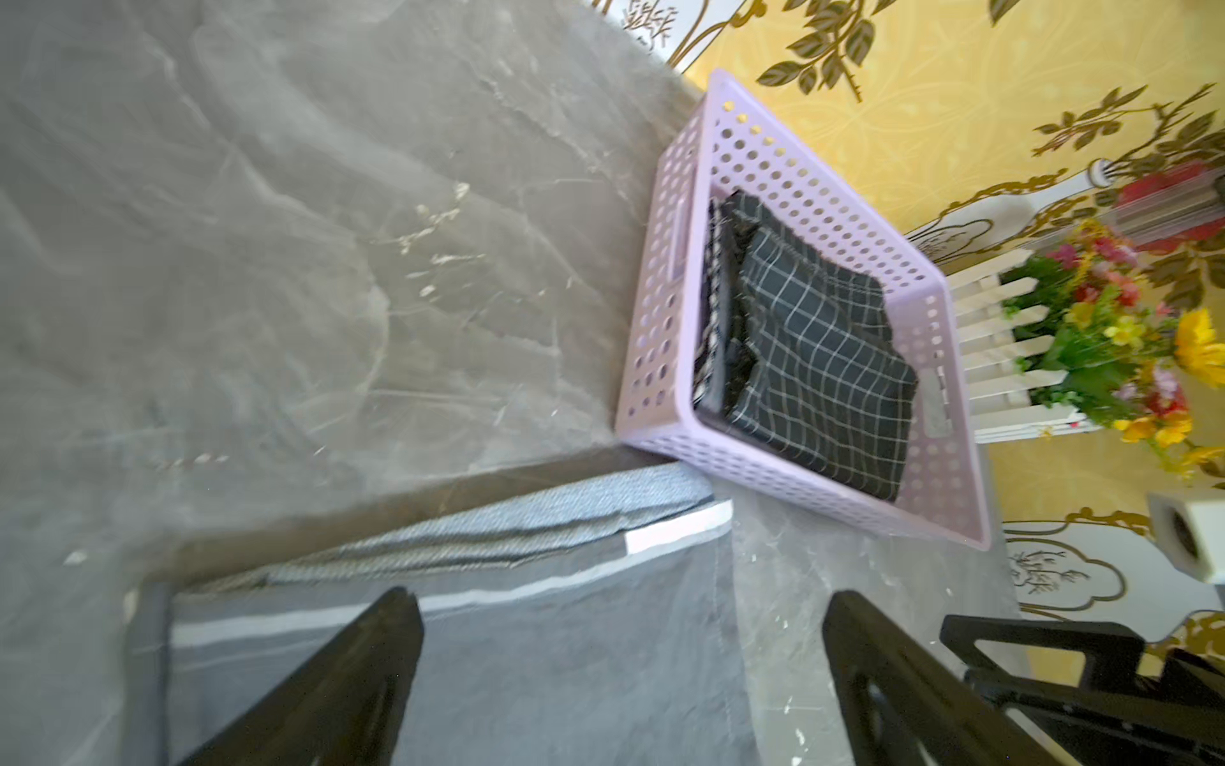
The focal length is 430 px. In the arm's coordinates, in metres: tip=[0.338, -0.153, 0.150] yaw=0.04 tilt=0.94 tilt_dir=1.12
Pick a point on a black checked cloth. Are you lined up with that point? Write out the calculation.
Black checked cloth: pixel (818, 394)
Spot straight below the gripper: (474, 570)
Offset right in the picture ≈ 0.254 m
Offset up in the picture ≈ 0.108 m
Picture right, in the arm's axes = (cos(yaw), sin(yaw)) = (cos(0.04), sin(0.04)) = (0.999, 0.040)
Picture up, in the arm's axes = (-sin(yaw), cos(yaw)) = (-0.040, 0.999)
Move = offset right * picture right + offset up * picture up = 0.254 * (0.999, 0.040) + 0.108 * (-0.040, 0.999) = (0.249, 0.118) m
Goal = tip + move = (0.338, -0.153) + (0.249, 0.118) = (0.587, -0.035) m
Length of the move = sqrt(0.249^2 + 0.118^2) = 0.276 m
Lined up (within 0.02 m)? 0.276 >= 0.02, so no
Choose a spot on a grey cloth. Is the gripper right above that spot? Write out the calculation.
Grey cloth: pixel (580, 663)
Spot straight below the gripper: (474, 570)
Offset right in the picture ≈ 0.060 m
Offset up in the picture ≈ -0.044 m
Picture right, in the arm's axes = (cos(yaw), sin(yaw)) = (cos(0.04), sin(0.04)) = (0.999, 0.040)
Picture up, in the arm's axes = (-sin(yaw), cos(yaw)) = (-0.040, 0.999)
Move = offset right * picture right + offset up * picture up = 0.060 * (0.999, 0.040) + (-0.044) * (-0.040, 0.999) = (0.062, -0.042) m
Goal = tip + move = (0.338, -0.153) + (0.062, -0.042) = (0.400, -0.195) m
Length of the move = sqrt(0.062^2 + (-0.042)^2) = 0.075 m
Lined up (within 0.02 m)? 0.075 >= 0.02, so no
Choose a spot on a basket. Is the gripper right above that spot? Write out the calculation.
Basket: pixel (734, 150)
Spot straight below the gripper: (474, 570)
Offset right in the picture ≈ 0.175 m
Offset up in the picture ≈ 0.289 m
Picture right, in the arm's axes = (cos(yaw), sin(yaw)) = (cos(0.04), sin(0.04)) = (0.999, 0.040)
Picture up, in the arm's axes = (-sin(yaw), cos(yaw)) = (-0.040, 0.999)
Move = offset right * picture right + offset up * picture up = 0.175 * (0.999, 0.040) + 0.289 * (-0.040, 0.999) = (0.163, 0.296) m
Goal = tip + move = (0.338, -0.153) + (0.163, 0.296) = (0.501, 0.143) m
Length of the move = sqrt(0.163^2 + 0.296^2) = 0.338 m
Lined up (within 0.02 m)? 0.338 >= 0.02, so no
